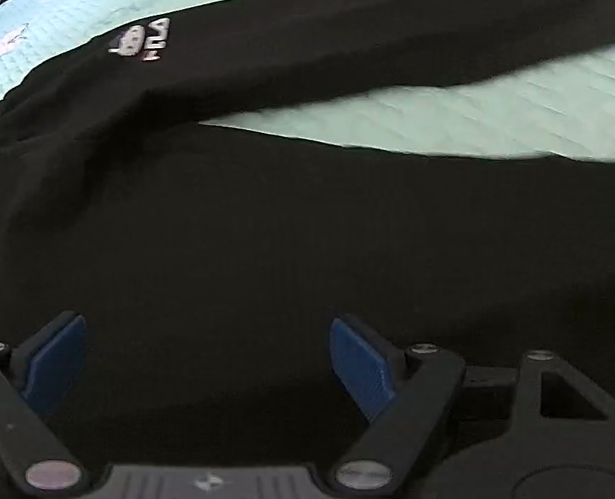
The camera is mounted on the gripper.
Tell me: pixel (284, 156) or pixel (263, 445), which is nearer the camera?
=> Pixel (263, 445), it seems.
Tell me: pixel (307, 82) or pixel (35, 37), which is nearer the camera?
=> Pixel (307, 82), it seems.
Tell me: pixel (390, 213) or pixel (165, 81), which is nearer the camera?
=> Pixel (390, 213), it seems.
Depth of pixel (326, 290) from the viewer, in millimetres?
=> It's roughly 200 millimeters from the lens.
